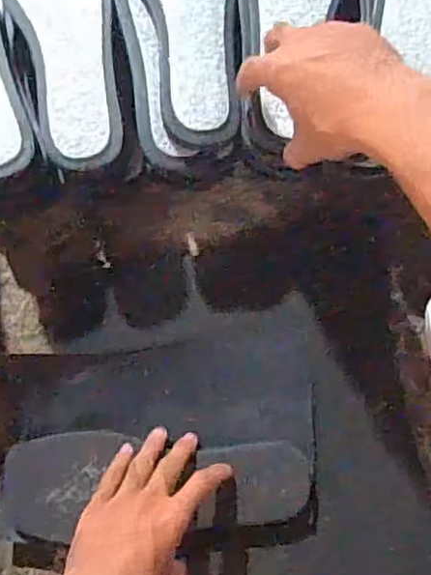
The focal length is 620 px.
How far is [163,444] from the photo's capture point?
536 millimetres

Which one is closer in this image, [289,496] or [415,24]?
[415,24]

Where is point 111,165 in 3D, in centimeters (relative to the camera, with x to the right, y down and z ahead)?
(-8.4, -9.9, 52.2)

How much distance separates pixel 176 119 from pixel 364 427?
32.3 centimetres

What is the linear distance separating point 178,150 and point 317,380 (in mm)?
242

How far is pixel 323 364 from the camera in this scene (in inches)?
22.88

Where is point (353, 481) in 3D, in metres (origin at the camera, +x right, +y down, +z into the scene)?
(0.127, 0.179, 0.561)

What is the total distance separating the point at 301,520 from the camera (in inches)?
21.62

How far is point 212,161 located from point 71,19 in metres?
0.165

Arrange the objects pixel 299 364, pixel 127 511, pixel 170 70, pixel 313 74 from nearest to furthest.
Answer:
pixel 313 74
pixel 127 511
pixel 170 70
pixel 299 364

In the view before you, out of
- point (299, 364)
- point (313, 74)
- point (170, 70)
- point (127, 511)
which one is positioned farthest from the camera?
point (299, 364)

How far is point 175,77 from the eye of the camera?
1.717 feet

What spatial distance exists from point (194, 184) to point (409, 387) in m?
0.275

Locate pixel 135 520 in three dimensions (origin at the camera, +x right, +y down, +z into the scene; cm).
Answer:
(-5.8, 17.1, 45.2)

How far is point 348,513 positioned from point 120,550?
224mm

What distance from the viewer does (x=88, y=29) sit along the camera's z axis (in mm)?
536

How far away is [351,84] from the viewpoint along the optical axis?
0.382 meters

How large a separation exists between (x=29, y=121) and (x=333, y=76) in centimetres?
26.5

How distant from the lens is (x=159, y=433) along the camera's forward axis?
54.6 cm

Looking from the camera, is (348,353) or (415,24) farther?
(348,353)

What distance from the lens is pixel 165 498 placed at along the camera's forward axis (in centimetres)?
47.3

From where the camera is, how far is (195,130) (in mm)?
520
